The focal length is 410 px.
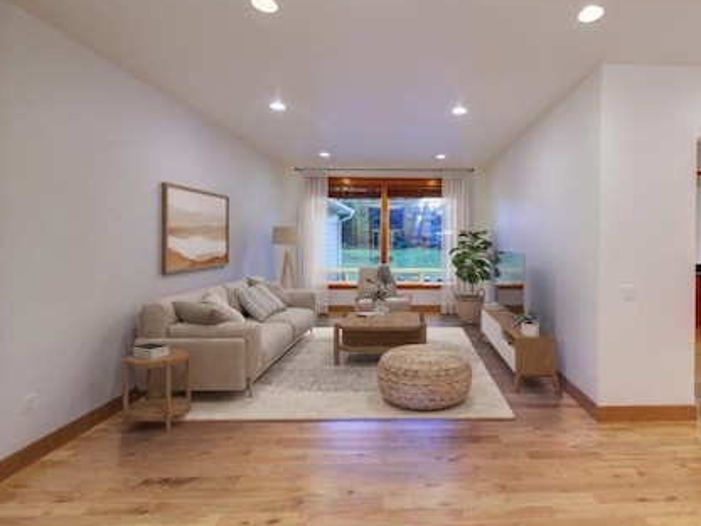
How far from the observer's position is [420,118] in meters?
4.36

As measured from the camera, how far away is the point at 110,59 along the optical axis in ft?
11.3

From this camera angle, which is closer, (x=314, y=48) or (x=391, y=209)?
(x=314, y=48)

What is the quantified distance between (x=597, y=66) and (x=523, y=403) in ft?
9.25

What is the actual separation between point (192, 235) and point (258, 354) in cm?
167

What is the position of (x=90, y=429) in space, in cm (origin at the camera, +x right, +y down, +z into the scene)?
(-185, 120, 345)

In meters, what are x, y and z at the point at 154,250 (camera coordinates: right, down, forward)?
(-1.77, -0.14, 4.21)

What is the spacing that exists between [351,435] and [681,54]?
144 inches

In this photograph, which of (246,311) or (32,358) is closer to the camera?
(32,358)

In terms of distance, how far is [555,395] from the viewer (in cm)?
352

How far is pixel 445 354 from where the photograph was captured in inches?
138

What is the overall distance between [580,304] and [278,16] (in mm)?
3112

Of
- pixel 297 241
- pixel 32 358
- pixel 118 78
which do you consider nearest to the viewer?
pixel 32 358

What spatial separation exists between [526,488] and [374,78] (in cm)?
309

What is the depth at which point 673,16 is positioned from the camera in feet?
6.83

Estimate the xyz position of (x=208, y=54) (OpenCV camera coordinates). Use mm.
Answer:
(-1003, -1543, 3164)

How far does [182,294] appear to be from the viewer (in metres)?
4.49

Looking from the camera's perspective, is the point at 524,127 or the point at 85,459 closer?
the point at 85,459

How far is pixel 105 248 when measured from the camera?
3590 mm

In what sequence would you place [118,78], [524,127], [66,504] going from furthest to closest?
[524,127] → [118,78] → [66,504]

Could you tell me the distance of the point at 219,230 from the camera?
5317 millimetres

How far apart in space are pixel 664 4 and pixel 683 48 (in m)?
0.72

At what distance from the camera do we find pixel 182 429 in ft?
11.1
